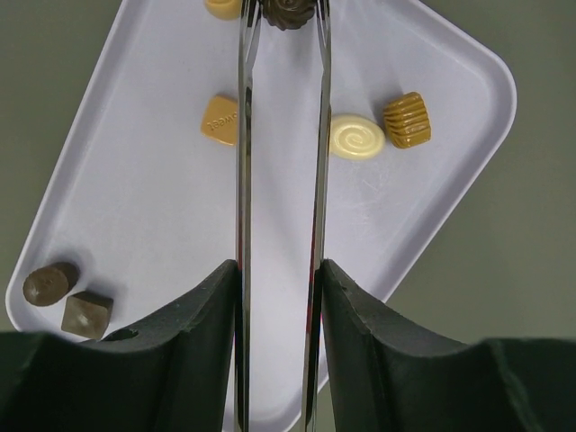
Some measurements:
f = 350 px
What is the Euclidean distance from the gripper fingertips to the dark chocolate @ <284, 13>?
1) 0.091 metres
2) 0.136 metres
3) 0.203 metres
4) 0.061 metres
2) 0.136 metres

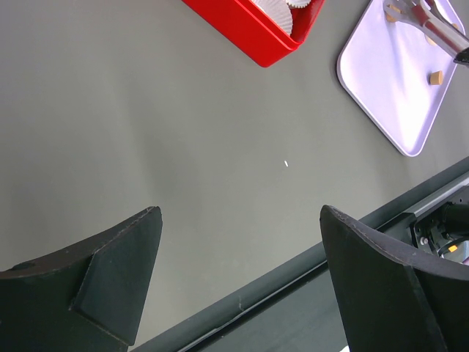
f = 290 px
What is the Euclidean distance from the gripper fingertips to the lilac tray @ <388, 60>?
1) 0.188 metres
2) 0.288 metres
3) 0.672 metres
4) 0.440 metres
4) 0.440 metres

